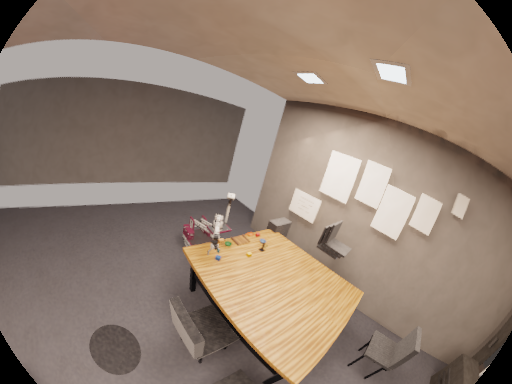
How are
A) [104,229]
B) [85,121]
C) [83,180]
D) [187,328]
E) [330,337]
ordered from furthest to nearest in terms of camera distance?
[83,180] > [85,121] > [104,229] > [330,337] > [187,328]

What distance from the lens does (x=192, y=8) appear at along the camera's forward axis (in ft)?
2.552

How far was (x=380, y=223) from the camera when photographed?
2.152m

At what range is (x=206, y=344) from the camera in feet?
3.712

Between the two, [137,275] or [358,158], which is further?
[358,158]

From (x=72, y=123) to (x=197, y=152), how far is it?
178.78 inches

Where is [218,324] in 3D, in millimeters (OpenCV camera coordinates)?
(-377, 1332, 1386)

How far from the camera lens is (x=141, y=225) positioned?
3117 millimetres

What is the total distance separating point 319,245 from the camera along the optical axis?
8.037 feet

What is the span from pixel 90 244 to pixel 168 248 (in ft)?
5.108

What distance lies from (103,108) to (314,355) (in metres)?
6.571

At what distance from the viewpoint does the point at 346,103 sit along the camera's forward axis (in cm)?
232.5

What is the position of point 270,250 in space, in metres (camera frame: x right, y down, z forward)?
(0.206, 0.832, 2.398)

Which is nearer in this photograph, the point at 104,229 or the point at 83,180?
the point at 104,229

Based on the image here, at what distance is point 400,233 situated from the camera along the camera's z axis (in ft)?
6.456

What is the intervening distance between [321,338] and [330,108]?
133.68 inches

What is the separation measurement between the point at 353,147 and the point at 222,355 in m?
3.478

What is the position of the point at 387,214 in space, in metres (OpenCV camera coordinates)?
(1.944, 0.333, 2.073)

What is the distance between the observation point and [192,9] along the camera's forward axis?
2.599 feet

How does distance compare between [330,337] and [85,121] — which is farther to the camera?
[85,121]

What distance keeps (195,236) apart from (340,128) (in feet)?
10.682

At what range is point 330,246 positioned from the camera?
90.09 inches

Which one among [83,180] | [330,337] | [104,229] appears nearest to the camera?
[330,337]
